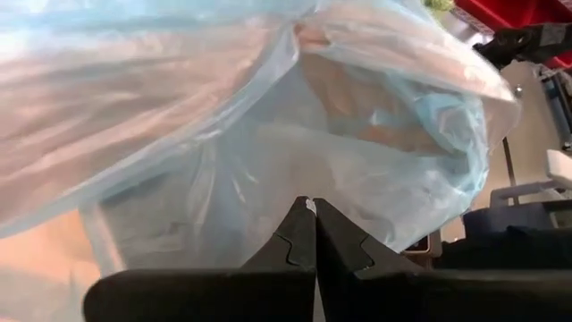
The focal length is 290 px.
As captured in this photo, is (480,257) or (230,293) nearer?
(230,293)

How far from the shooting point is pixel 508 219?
3.084 feet

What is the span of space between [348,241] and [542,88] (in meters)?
3.659

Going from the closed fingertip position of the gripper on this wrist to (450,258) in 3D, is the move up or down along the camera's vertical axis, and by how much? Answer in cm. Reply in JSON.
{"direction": "down", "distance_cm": 26.3}

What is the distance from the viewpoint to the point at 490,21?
67.34 inches

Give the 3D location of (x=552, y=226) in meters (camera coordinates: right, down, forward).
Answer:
(0.893, 0.213, 0.968)

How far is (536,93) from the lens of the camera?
264.3 cm

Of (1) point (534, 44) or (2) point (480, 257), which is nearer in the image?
(1) point (534, 44)

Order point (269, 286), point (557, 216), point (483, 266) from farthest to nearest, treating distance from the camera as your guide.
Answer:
1. point (557, 216)
2. point (483, 266)
3. point (269, 286)

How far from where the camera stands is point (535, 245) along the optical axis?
67.1 centimetres

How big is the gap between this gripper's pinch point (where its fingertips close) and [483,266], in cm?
84.9

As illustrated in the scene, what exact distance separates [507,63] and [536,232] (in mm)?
411

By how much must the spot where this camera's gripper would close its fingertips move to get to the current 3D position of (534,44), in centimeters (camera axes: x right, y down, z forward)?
(48.0, -25.7, 46.2)

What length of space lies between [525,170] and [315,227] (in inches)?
104.57

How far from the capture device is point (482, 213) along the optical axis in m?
0.942

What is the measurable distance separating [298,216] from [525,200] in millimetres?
1322

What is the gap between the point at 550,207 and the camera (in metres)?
1.024

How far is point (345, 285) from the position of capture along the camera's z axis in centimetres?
6.4

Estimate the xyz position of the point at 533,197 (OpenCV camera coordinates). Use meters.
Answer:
(0.903, 0.124, 1.057)

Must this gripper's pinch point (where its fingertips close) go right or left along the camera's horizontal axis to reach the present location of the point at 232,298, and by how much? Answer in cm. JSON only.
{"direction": "left", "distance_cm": 1.7}

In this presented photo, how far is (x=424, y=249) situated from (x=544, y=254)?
1.583 feet

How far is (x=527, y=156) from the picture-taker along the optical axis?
85.78 inches

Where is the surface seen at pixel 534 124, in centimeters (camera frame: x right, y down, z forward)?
(207.0, -32.6, 241.3)

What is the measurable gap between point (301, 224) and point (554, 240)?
2.766ft

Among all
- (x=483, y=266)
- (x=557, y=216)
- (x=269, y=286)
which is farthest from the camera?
(x=557, y=216)

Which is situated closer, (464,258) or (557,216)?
(464,258)

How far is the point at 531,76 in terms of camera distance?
2680 millimetres
